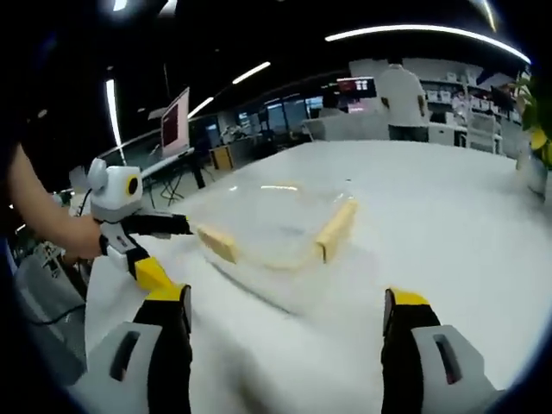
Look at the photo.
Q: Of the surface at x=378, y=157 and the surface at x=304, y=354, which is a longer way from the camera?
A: The surface at x=378, y=157 lies farther out.
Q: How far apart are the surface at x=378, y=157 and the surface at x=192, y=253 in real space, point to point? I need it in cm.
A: Somewhere around 57.4 cm.
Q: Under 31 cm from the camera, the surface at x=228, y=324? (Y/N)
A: Y
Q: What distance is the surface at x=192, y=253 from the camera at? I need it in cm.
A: 26.2 cm from the camera.
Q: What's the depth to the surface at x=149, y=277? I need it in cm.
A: It's 12.9 cm away.
